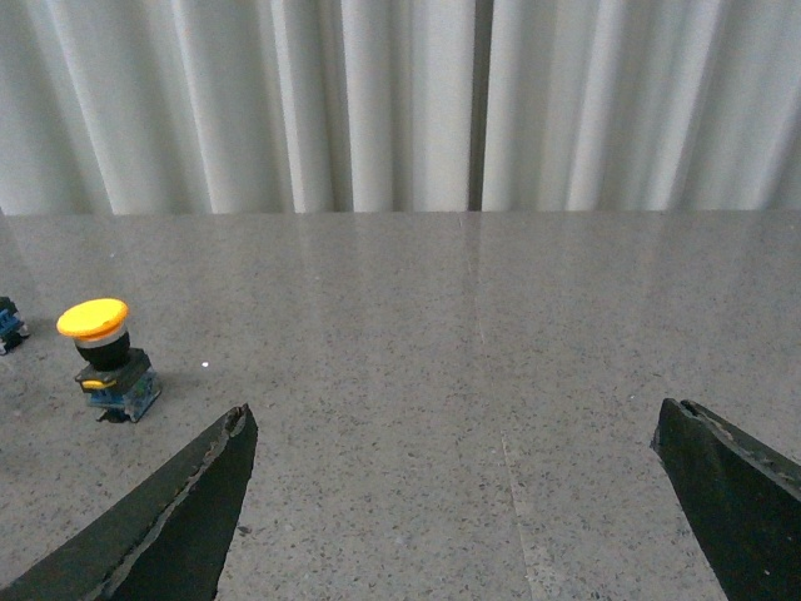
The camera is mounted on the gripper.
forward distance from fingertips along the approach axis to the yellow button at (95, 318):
18.0 cm
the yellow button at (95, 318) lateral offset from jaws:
19.4 cm to the left
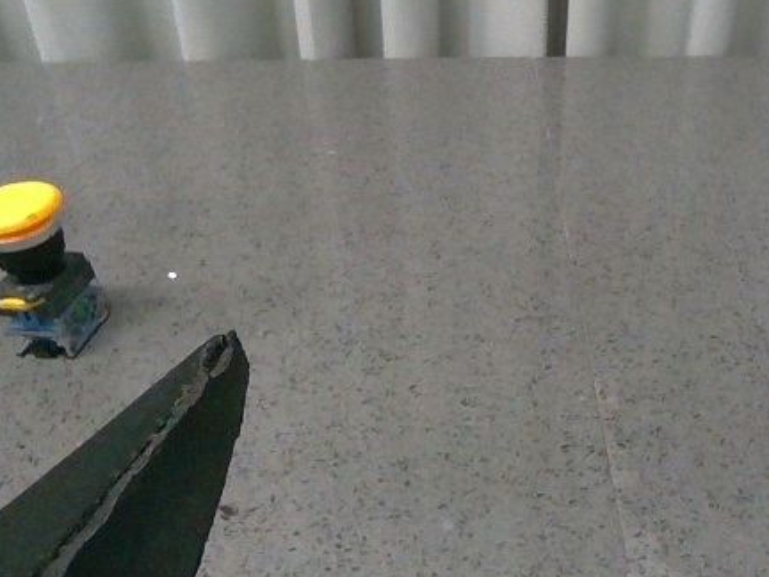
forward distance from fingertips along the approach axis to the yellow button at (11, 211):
17.9 cm
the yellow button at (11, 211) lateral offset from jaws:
19.7 cm to the left
